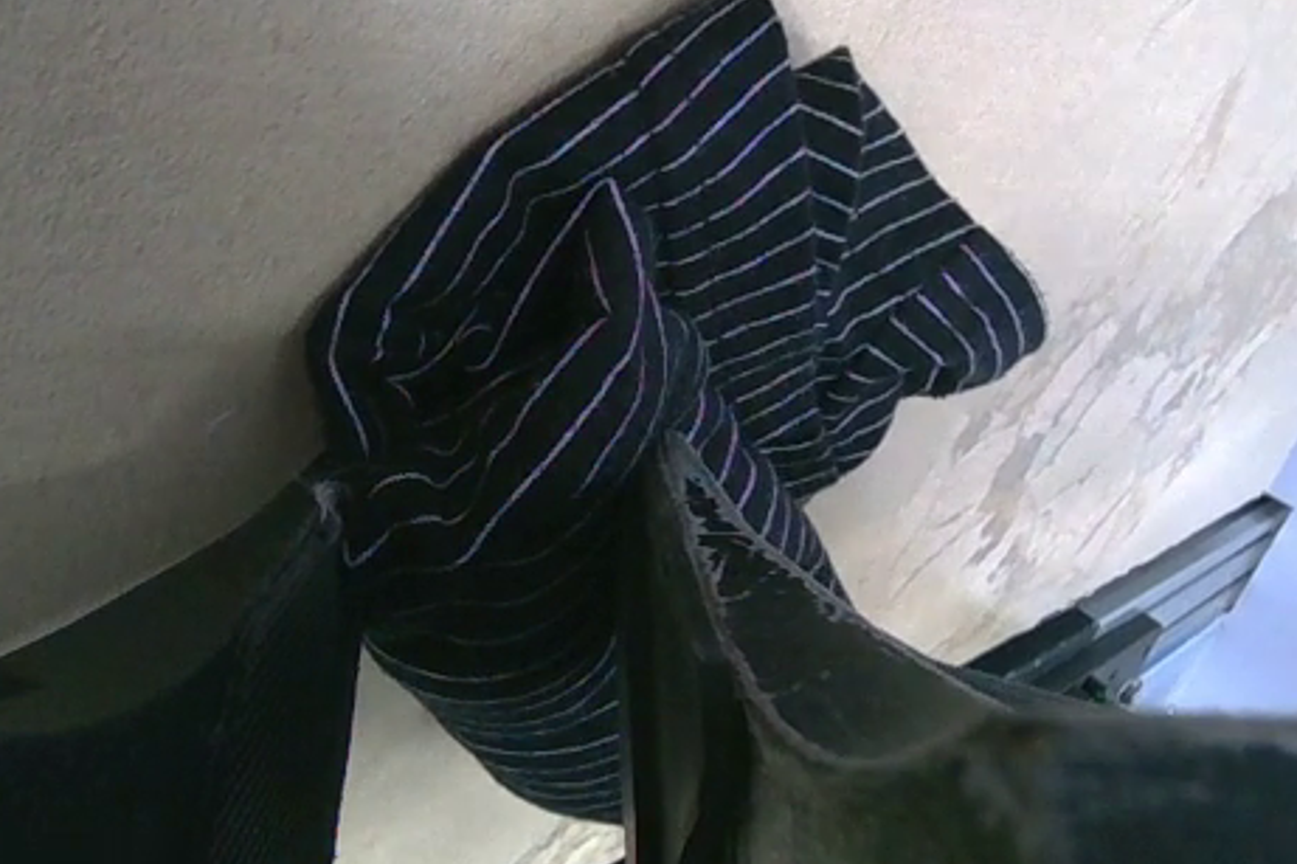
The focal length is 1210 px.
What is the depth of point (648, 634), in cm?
12.7
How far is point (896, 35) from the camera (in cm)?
19.2
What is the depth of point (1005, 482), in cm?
33.9
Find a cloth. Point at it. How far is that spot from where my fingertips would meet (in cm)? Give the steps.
Where the fingertips would meet: pixel (519, 459), depth ≈ 14.8 cm
Cloth: pixel (693, 263), depth ≈ 16.1 cm
Forward = object depth − fingertip depth = 16.1 − 14.8 = 1.3 cm
Right of the fingertips ≈ 2.2 cm
Down from the fingertips ≈ -2.4 cm
Total distance = √(forward² + right² + down²) = √(1.3² + 2.2² + (-2.4)²) = 3.5 cm
